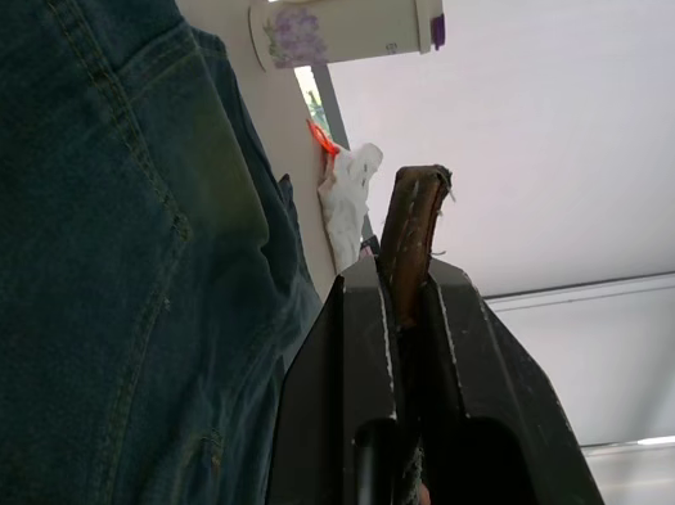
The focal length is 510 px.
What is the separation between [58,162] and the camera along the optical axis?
16.9 centimetres

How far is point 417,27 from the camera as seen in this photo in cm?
47.0

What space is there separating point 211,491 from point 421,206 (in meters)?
0.21

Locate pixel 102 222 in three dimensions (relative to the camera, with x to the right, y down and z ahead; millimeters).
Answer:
(-87, -11, 190)

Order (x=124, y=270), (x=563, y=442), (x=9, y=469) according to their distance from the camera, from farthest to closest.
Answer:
(x=124, y=270) > (x=9, y=469) > (x=563, y=442)

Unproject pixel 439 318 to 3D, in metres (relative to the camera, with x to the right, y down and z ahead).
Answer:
(0.014, 0.009, 0.071)

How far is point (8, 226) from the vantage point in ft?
0.50

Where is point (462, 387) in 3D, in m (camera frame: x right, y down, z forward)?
(0.015, 0.016, 0.061)

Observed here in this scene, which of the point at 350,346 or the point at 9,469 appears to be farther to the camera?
the point at 9,469

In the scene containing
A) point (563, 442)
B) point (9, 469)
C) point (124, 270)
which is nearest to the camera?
point (563, 442)

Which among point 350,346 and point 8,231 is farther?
point 8,231

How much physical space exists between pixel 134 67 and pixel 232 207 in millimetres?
96

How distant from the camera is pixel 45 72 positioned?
16.1cm

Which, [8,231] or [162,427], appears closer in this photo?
[8,231]

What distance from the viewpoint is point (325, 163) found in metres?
0.79

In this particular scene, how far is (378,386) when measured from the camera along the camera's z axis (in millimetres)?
62

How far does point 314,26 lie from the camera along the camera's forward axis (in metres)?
0.48

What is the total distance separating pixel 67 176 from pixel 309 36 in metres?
0.37

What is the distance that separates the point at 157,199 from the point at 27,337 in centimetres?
8.3

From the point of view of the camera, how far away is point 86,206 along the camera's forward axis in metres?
0.18

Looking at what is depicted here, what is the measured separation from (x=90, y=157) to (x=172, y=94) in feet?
0.18

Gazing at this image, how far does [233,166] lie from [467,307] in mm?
222

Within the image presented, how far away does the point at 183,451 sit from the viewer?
22.3 centimetres
